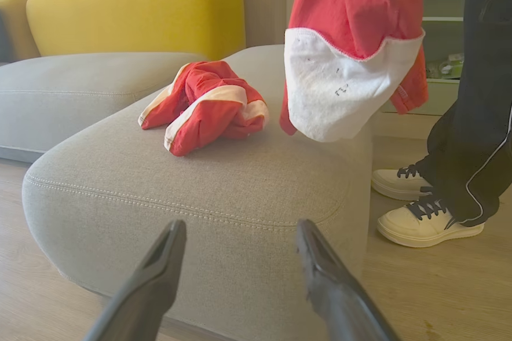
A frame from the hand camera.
Tell me the width of the garment at <211, 107> in the real world. -> 143 millimeters.
distance from the yellow backrest at <81, 24> to the garment at <211, 107>? -> 1399 millimeters.
